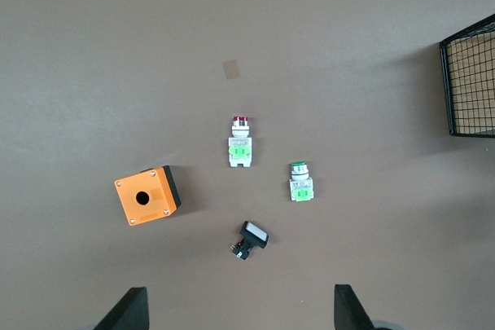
The gripper backs away from the green-tipped switch seen at x=301, y=183 by moving to the left.
Left/right direction to push the orange box seen at x=148, y=195 to the green-tipped switch seen at x=301, y=183: right.
